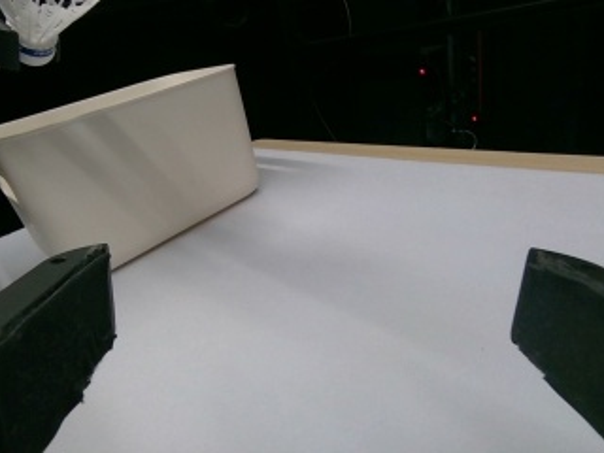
how far is the tub at (x=127, y=174) from the shuttlecock at (x=46, y=23) in real life
Use cm. A rough figure will do. Just the number.
18
how far is pixel (x=212, y=272) from pixel (x=63, y=180) in real life
Use cm. A rough figure will do. Just the number.
15
how far is pixel (x=295, y=338) from pixel (x=34, y=133) in real life
Use cm. A rough figure will do. Just the number.
27
how far is pixel (x=331, y=380) from pixel (x=331, y=197) in real life
Use cm. A rough figure will do. Just the number.
25
Of the tub at (x=127, y=174) and the shuttlecock at (x=46, y=23), which has the smaller depth?
shuttlecock
